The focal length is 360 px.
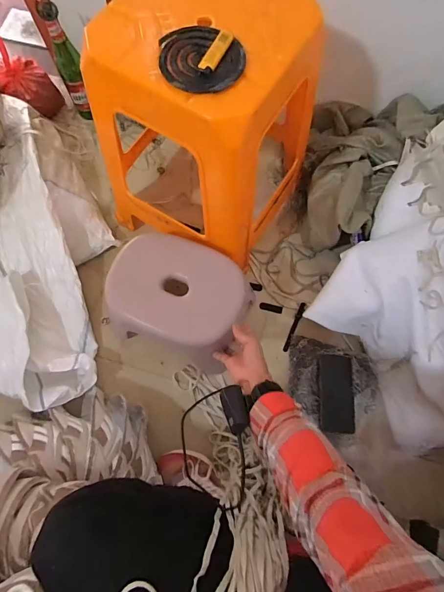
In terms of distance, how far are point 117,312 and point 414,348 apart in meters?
0.612

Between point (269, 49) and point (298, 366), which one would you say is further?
point (298, 366)

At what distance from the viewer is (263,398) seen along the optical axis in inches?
20.49

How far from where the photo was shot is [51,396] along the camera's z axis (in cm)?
75.5

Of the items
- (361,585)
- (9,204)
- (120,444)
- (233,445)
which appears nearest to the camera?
(361,585)

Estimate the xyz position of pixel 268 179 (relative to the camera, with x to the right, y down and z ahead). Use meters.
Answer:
(0.131, -0.326, 0.999)

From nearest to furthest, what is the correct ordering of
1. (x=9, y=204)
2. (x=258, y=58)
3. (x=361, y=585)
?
1. (x=361, y=585)
2. (x=258, y=58)
3. (x=9, y=204)

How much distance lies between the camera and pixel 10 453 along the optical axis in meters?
0.706

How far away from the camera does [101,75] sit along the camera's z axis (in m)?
0.528

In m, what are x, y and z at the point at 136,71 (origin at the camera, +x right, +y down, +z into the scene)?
(-0.121, -0.316, 0.503)

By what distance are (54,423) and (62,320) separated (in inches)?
9.57

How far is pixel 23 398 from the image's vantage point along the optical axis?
732 mm

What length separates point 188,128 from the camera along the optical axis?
506 mm

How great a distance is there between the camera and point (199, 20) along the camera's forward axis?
0.527 metres

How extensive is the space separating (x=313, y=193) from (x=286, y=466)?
61.4 centimetres

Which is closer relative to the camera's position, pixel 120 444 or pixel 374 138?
pixel 120 444

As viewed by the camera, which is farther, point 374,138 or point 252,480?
point 374,138

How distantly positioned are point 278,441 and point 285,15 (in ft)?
1.987

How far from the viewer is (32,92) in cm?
101.3

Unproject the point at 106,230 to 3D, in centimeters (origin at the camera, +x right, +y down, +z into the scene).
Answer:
(-29.6, -16.8, 91.9)

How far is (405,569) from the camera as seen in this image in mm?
246

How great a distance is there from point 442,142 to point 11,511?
0.996 metres

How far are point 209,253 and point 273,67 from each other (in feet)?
1.078
